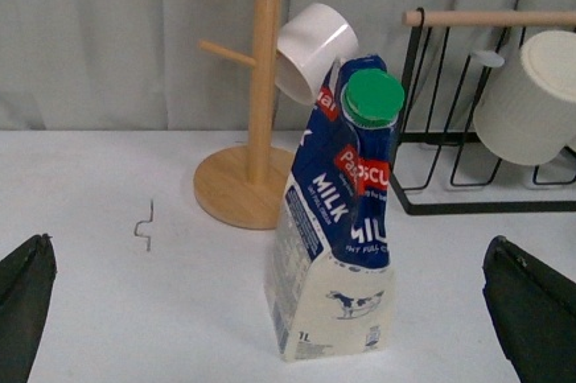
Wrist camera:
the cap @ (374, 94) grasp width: 3.0 centimeters
